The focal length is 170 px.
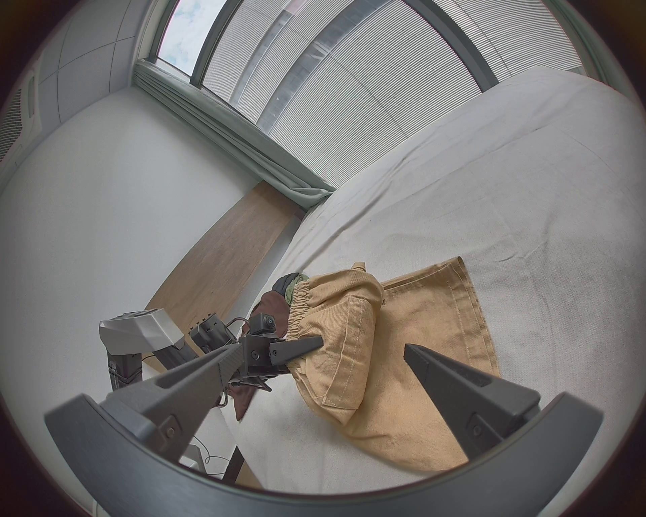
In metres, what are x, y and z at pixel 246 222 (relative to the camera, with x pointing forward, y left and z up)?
(1.133, 0.523, 0.250)

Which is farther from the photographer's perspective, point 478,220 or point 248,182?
point 248,182

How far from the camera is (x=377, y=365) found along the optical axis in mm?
221

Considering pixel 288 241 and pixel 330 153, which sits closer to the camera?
pixel 330 153

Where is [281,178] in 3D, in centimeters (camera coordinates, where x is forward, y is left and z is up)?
(123.7, 31.3, 61.2)

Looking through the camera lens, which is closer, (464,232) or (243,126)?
(464,232)

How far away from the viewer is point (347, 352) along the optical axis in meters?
0.172

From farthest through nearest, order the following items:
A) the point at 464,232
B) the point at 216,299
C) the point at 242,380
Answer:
the point at 216,299, the point at 464,232, the point at 242,380

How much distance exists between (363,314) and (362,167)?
3.895ft

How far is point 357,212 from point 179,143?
1.518m

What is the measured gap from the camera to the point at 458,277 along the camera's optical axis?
0.203 meters

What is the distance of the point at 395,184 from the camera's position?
0.557m

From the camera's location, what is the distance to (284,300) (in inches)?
22.62

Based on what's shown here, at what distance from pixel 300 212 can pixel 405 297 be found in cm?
133.9

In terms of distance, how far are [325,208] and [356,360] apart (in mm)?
1044

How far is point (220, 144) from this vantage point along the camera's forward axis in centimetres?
110.4

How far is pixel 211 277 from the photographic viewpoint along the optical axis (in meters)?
0.885

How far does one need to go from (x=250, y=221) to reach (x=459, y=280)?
1.214m

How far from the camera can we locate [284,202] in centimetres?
139.3

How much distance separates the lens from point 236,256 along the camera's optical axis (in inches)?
40.05

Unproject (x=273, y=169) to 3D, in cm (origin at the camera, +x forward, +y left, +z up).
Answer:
(119.9, 36.8, 67.1)

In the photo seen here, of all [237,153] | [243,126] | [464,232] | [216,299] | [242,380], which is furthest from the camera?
[237,153]

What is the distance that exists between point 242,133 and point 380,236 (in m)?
1.282
